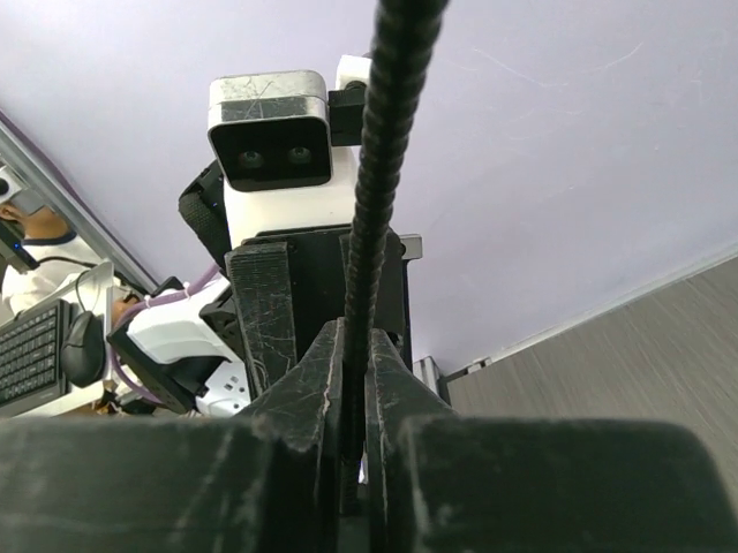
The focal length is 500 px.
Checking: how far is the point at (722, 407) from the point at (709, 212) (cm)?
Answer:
32.3
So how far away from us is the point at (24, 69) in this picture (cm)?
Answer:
61.0
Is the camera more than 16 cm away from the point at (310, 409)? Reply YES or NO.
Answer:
NO.
